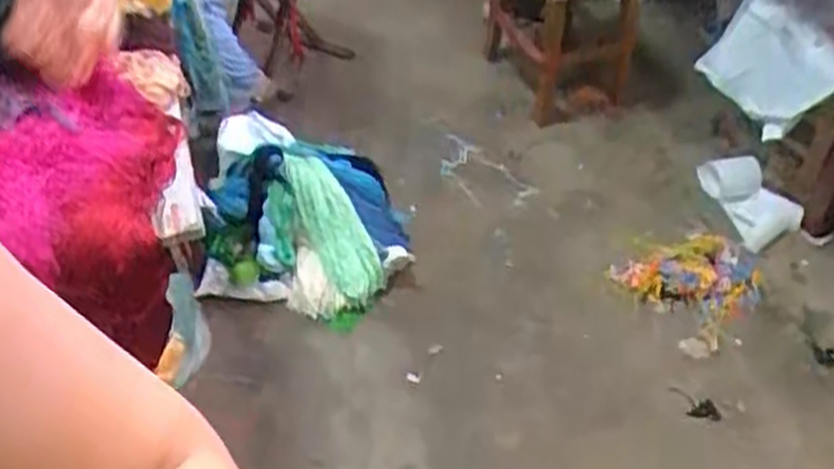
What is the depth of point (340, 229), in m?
1.793
